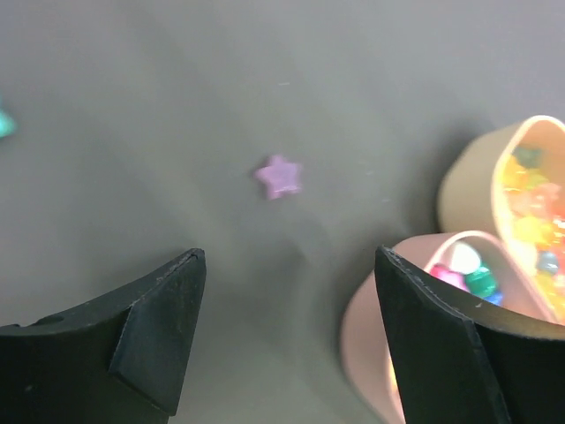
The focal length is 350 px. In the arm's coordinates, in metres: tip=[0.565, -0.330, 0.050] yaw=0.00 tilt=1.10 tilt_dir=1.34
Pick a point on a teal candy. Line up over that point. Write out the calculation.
Teal candy: at (4, 124)
Where the gripper would land: (273, 258)
Offset right in the picture: about -0.109 m
Offset up in the picture: about 0.046 m
Picture right, in the arm's axes = (cos(yaw), sin(yaw)) = (cos(0.00), sin(0.00)) = (1.000, 0.000)
Picture up, in the arm's axes = (-sin(yaw), cos(yaw)) = (0.000, 1.000)
Move = offset right * picture right + offset up * picture up = -0.109 * (1.000, 0.000) + 0.046 * (0.000, 1.000) = (-0.109, 0.046) m
New position = tip + move = (0.565, -0.330) + (-0.109, 0.046) = (0.456, -0.284) m
Distance to move = sqrt((-0.109)^2 + 0.046^2) = 0.118 m
Lined up to begin with (within 0.02 m)? 0.118 >= 0.02, so no
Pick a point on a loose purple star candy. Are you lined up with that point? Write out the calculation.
Loose purple star candy: at (280, 176)
Where the gripper would land: (273, 258)
Offset right in the picture: about 0.001 m
Offset up in the picture: about 0.040 m
Picture right, in the arm's axes = (cos(yaw), sin(yaw)) = (cos(0.00), sin(0.00)) = (1.000, 0.000)
Picture up, in the arm's axes = (-sin(yaw), cos(yaw)) = (0.000, 1.000)
Move = offset right * picture right + offset up * picture up = 0.001 * (1.000, 0.000) + 0.040 * (0.000, 1.000) = (0.001, 0.040) m
New position = tip + move = (0.565, -0.330) + (0.001, 0.040) = (0.566, -0.290) m
Distance to move = sqrt(0.001^2 + 0.040^2) = 0.040 m
Lined up (within 0.02 m)? 0.040 >= 0.02, so no
